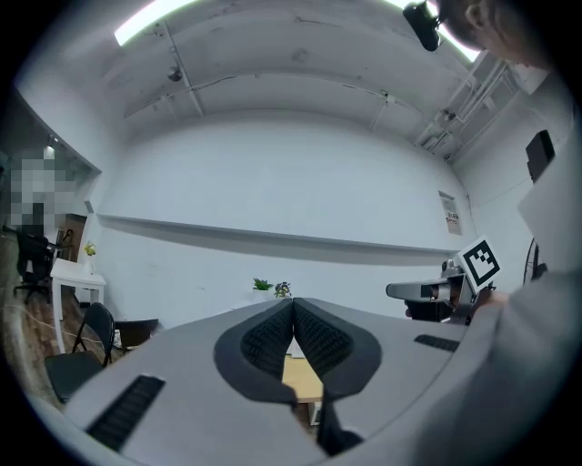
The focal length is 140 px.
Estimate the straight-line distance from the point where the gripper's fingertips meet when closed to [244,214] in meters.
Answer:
0.96

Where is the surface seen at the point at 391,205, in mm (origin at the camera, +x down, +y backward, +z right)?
(-257, -1075, 905)

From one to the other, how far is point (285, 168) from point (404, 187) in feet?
4.02

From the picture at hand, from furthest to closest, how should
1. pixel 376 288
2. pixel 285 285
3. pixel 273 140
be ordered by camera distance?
pixel 273 140
pixel 376 288
pixel 285 285

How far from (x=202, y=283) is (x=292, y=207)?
944 mm

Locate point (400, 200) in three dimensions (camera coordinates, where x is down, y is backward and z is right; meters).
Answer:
(-0.315, -1.097, 1.043)

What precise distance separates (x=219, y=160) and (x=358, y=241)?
1.41 metres

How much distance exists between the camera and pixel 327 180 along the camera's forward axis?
109.4 centimetres

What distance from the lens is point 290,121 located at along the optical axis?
1308 mm

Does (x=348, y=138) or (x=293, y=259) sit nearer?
(x=293, y=259)

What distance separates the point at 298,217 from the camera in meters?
0.98

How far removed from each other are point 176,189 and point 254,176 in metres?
0.77

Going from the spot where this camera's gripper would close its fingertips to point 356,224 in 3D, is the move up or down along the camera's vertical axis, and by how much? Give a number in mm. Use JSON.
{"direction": "up", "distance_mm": 124}

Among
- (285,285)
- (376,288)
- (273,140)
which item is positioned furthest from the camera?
(273,140)

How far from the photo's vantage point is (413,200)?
1.11m

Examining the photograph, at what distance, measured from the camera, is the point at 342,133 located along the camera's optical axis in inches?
50.70

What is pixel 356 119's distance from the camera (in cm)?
136.3

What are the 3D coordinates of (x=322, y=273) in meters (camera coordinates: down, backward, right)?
(0.310, -1.024, 0.236)

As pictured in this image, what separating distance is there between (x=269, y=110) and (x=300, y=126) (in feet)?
1.70

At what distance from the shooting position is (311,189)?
41.71 inches

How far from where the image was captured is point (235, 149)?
1163mm

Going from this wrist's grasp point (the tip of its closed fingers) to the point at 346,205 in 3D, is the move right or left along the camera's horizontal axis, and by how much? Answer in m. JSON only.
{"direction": "right", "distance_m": 0.424}

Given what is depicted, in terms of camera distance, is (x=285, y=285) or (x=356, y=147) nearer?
(x=285, y=285)

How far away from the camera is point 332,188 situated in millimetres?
1074

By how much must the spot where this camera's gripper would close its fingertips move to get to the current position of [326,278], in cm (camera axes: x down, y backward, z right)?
(29.2, -90.7, 25.7)

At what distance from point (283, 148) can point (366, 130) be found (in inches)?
43.81
